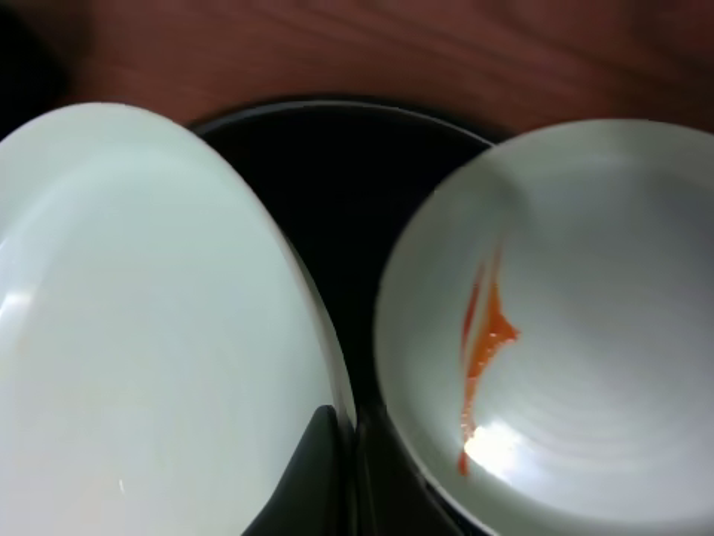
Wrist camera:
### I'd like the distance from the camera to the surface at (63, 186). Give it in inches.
About 5.6 in.

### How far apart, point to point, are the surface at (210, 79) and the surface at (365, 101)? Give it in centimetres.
About 10.1 cm.

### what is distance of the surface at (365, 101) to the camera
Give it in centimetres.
About 27.5 cm.

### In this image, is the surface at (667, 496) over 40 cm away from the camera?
No.

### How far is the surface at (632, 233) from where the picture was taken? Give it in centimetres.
About 21.3 cm.

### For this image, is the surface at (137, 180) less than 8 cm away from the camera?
No.

